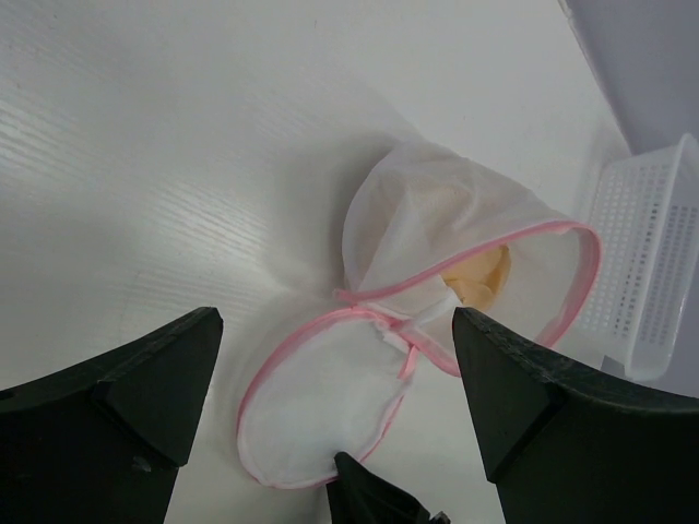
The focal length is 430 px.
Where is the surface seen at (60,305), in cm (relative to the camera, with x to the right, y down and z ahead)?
(-15.0, 1.9, 21.8)

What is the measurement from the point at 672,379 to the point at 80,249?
3.109 feet

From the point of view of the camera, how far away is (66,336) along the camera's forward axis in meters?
0.222

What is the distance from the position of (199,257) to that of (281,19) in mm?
160

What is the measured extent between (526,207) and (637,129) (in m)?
0.614

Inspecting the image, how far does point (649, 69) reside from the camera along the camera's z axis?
0.570 meters

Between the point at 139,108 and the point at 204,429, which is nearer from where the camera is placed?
the point at 139,108

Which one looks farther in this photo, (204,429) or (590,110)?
(590,110)

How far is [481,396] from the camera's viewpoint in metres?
0.121

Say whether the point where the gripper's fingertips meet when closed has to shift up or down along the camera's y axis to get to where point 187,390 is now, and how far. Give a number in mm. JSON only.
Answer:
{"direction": "down", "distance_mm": 19}

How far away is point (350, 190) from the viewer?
33.1 centimetres

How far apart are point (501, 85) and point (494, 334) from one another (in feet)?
1.343

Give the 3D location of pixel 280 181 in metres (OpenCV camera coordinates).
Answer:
(-0.049, -0.059, 0.291)

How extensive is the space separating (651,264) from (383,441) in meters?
0.431

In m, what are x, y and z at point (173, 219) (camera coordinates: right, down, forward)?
(-0.105, -0.028, 0.248)

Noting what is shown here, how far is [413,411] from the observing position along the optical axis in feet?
1.430

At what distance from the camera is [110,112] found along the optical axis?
8.57 inches

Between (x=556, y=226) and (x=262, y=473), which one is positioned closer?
(x=556, y=226)

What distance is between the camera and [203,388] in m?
0.134

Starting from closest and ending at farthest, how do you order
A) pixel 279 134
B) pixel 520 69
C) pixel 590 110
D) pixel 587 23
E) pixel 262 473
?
pixel 279 134 < pixel 262 473 < pixel 520 69 < pixel 587 23 < pixel 590 110

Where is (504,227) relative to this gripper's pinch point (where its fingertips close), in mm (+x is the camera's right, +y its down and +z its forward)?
(88, -38, 83)

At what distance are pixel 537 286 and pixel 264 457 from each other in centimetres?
24.5

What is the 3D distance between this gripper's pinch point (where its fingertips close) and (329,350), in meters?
0.198

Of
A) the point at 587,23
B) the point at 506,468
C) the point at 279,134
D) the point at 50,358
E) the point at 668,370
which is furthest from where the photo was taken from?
the point at 668,370

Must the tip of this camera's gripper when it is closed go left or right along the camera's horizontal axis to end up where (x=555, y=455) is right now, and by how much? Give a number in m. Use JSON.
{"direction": "right", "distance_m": 0.043}

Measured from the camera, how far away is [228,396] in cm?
29.2

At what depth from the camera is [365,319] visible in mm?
321
